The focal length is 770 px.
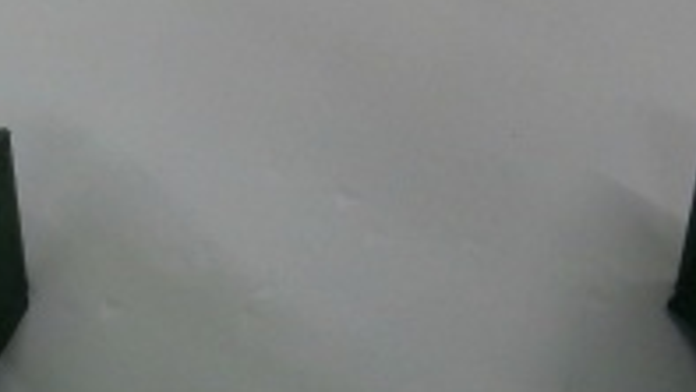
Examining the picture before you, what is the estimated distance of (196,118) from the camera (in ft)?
0.359

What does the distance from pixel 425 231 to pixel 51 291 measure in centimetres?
5.0

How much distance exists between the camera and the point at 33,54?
0.365ft

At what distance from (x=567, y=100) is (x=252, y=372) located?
0.059m

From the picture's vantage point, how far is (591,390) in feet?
0.327

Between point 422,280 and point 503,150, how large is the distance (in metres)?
0.023

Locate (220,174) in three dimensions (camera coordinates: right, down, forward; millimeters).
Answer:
(-18, -3, 106)

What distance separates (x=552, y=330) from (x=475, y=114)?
0.032 metres

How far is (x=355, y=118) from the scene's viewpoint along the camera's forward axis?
11.1 cm

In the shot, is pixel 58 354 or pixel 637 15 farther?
pixel 637 15

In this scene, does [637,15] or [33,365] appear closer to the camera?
[33,365]

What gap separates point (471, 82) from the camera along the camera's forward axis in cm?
11.5

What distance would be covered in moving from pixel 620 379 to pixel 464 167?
0.033 meters

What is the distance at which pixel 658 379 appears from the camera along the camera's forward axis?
0.101m

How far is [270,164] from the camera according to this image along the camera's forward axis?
108mm

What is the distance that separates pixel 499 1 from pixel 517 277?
0.044 m

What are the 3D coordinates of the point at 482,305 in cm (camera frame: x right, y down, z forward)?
(1.7, 1.4, 10.2)

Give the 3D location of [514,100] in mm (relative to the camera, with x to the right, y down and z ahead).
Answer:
(24, -14, 114)

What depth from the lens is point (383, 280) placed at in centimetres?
10.3

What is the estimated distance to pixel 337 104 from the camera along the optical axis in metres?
0.112
